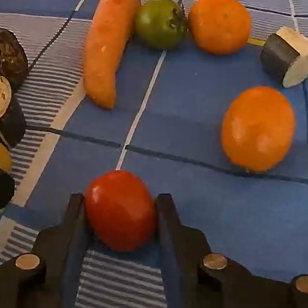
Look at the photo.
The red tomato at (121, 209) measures 2.5 cm across.
